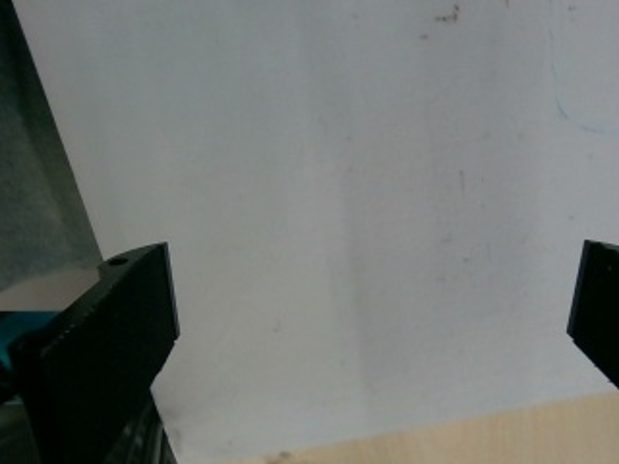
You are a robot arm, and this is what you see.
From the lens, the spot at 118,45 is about 24.6 cm away.
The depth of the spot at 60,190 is 34.4 cm.
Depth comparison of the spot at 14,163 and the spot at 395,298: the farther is the spot at 14,163.
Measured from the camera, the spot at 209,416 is 31.0 cm away.
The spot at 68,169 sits 33.7 cm from the camera.
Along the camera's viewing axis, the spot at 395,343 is 29.5 cm out.
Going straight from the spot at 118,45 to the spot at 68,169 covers 13.4 cm.
